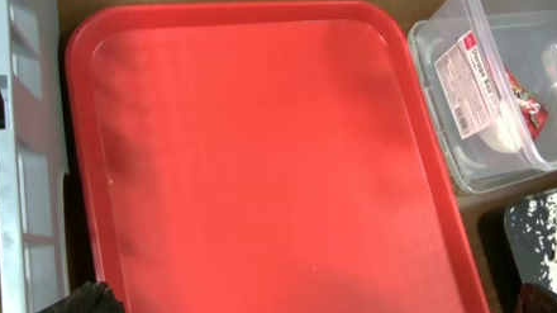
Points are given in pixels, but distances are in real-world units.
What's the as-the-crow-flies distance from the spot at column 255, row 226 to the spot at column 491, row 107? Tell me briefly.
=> Roughly 21.6 centimetres.
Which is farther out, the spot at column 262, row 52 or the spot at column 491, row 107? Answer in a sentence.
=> I think the spot at column 262, row 52.
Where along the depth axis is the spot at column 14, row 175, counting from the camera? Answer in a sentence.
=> The spot at column 14, row 175 sits about 21.1 centimetres away.
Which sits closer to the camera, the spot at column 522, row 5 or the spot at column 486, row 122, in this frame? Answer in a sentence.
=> The spot at column 486, row 122 is nearer the lens.
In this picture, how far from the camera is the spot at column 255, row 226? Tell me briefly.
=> Somewhere near 33.1 centimetres.
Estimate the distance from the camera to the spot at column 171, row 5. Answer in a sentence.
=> It's roughly 34.7 centimetres from the lens.
